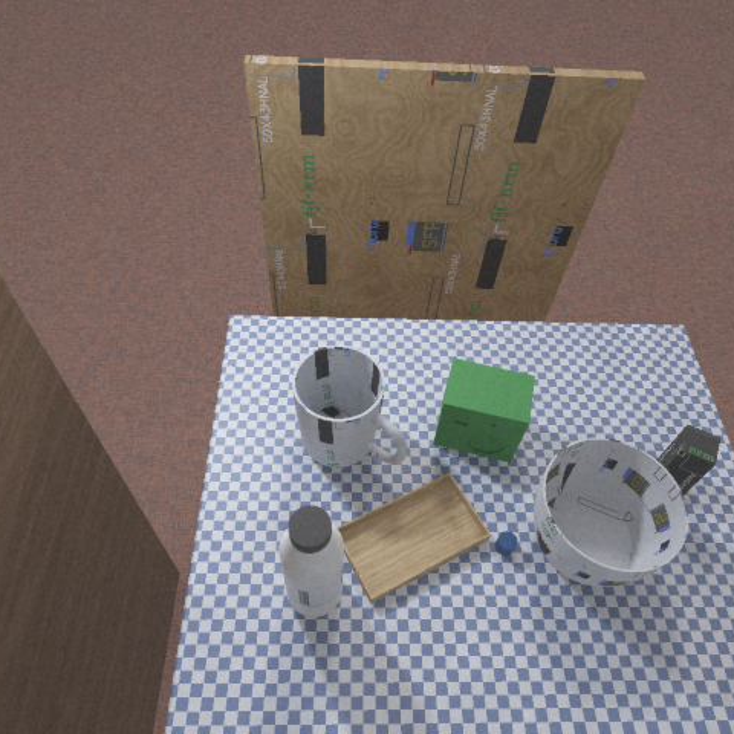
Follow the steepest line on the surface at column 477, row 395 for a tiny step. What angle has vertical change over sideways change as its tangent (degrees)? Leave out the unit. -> 0
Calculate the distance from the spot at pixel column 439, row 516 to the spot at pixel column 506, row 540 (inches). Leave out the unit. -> 2.6
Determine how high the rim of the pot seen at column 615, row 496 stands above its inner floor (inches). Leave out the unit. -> 3.1
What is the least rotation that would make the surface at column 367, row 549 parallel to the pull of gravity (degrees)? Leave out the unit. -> 90
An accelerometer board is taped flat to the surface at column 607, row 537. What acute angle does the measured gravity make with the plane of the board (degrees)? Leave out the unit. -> 90
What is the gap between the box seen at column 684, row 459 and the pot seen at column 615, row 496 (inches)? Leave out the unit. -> 1.3
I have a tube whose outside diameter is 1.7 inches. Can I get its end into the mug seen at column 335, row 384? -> Yes
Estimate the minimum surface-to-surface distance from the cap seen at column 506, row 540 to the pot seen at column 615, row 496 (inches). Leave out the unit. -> 0.7
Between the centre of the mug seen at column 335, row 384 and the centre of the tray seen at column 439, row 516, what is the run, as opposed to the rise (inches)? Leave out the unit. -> 5.0
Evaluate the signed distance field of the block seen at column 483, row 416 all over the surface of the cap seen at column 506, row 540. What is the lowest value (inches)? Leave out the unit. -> 3.1
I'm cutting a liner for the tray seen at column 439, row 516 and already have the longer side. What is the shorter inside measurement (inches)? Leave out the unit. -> 2.6
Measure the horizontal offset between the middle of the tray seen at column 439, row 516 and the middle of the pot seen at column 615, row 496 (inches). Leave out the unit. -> 6.3
